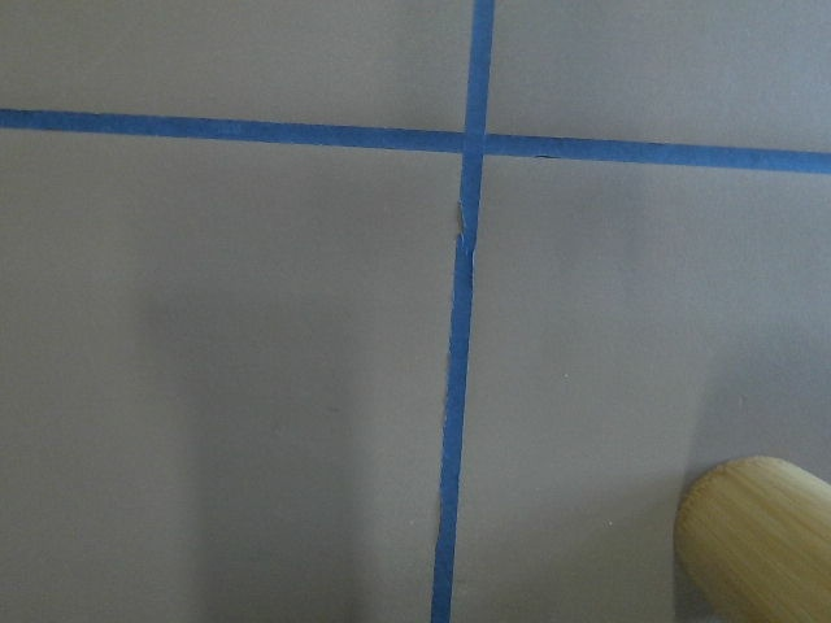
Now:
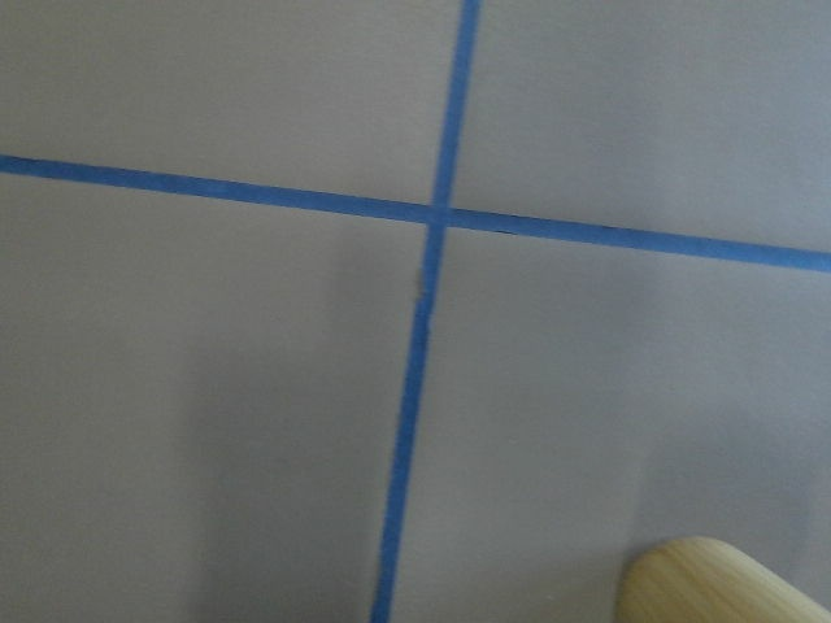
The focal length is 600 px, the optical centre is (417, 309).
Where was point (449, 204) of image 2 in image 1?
[485, 130]
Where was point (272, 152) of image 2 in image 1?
[289, 85]
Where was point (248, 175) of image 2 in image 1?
[266, 113]
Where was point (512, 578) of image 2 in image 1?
[571, 509]
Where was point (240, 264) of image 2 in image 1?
[267, 210]
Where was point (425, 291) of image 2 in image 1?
[465, 226]
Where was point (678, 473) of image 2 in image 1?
[735, 394]
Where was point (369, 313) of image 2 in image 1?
[408, 253]
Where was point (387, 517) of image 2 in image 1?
[442, 459]
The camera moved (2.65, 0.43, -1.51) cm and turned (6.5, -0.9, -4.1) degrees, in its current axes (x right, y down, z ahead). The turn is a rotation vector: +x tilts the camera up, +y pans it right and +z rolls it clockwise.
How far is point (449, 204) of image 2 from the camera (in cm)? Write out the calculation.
Same point in image 1: (485, 130)
Lens distortion: small
Without the rotation = (485, 130) rotated by (-6.5, 0.9, 4.1) degrees = (503, 207)
Shift in x = 503 - 449 = 54 px
Pixels from centre = 503 - 417 = 86 px
Depth = (focal length * move right - pixels from centre * move ahead) / shift = (600 * 2.65 - 86 * (-1.51)) / 54 = (1590 - (-129.86)) / 54 = 1719.86 / 54 = 31.8 cm
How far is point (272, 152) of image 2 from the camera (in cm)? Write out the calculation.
Same point in image 1: (289, 85)
Lens distortion: small
Without the rotation = (289, 85) rotated by (-6.5, 0.9, 4.1) degrees = (316, 152)
Shift in x = 316 - 272 = 44 px
Pixels from centre = 316 - 417 = -101 px
Depth = (focal length * move right - pixels from centre * move ahead) / shift = (600 * 2.65 - (-101) * (-1.51)) / 44 = (1590 - 152.51) / 44 = 1437.49 / 44 = 32.7 cm
